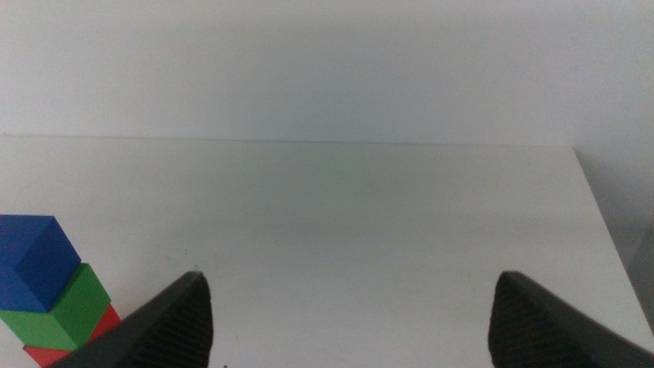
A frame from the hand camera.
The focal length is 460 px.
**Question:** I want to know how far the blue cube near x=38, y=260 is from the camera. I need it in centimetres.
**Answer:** 33.1 centimetres

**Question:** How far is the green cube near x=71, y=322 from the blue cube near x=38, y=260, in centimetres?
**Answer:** 6.0 centimetres

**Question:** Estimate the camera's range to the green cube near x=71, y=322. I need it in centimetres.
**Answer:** 35.9 centimetres

